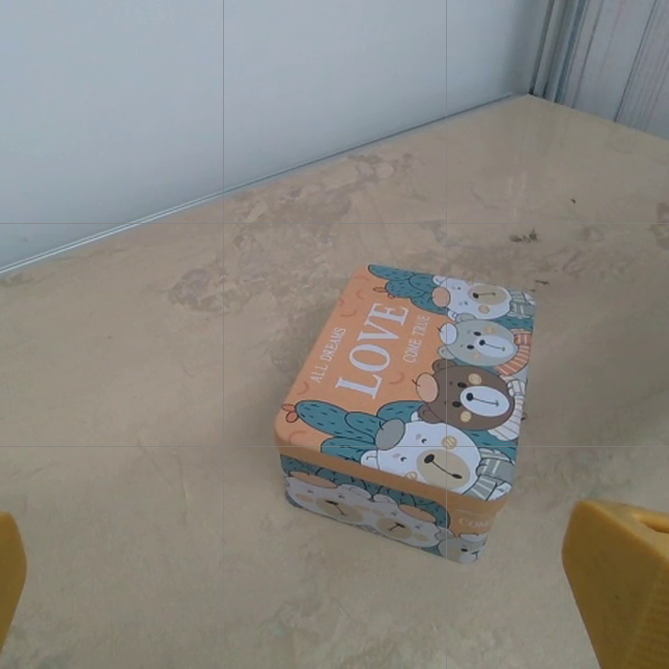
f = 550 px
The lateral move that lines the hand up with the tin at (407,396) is 6.6 cm to the right.
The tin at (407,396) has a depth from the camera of 31.6 cm.
